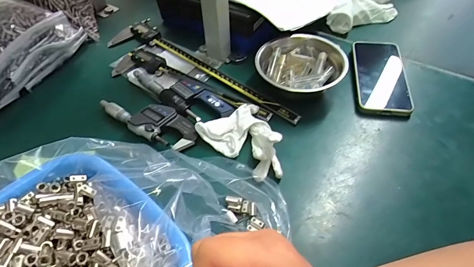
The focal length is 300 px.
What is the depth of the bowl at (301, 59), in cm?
44.9
